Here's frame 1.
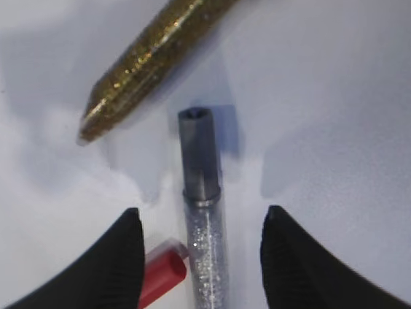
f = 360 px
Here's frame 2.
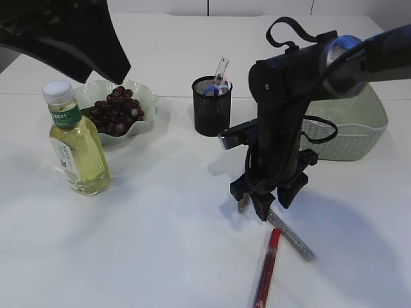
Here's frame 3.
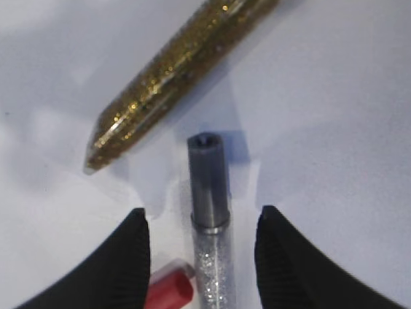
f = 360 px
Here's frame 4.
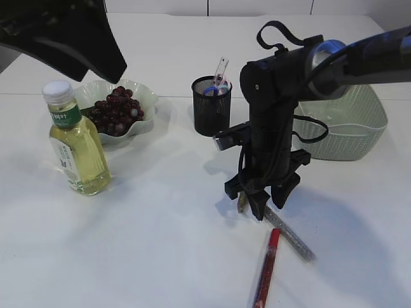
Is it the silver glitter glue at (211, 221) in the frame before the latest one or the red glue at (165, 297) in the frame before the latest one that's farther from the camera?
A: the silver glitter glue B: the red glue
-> B
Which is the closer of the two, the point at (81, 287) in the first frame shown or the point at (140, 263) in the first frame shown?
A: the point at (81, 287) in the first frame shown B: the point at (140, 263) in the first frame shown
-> A
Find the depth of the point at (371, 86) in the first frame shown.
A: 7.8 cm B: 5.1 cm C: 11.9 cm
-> C
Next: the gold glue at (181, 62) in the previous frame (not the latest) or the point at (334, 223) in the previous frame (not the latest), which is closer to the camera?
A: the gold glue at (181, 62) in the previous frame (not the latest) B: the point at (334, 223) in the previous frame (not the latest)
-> A
